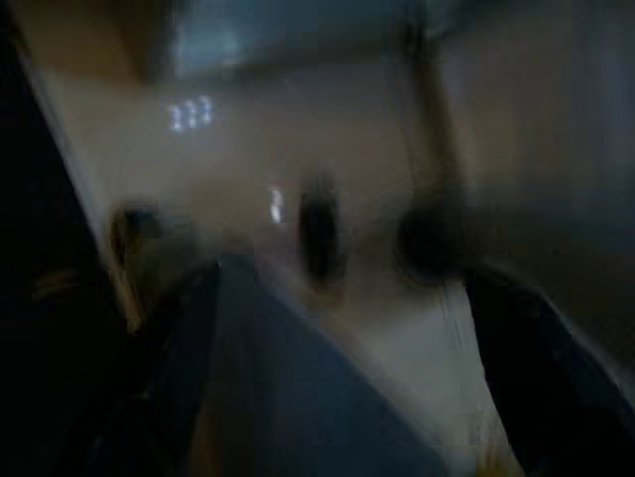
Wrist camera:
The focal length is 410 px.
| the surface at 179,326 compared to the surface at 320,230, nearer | the surface at 179,326 |
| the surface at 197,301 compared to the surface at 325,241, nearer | the surface at 197,301 |
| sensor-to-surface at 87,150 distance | 52.5 centimeters |
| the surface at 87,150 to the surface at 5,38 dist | 14.7 centimeters |
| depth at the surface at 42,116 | 50.1 centimeters |
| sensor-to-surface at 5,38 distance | 47.4 centimeters |
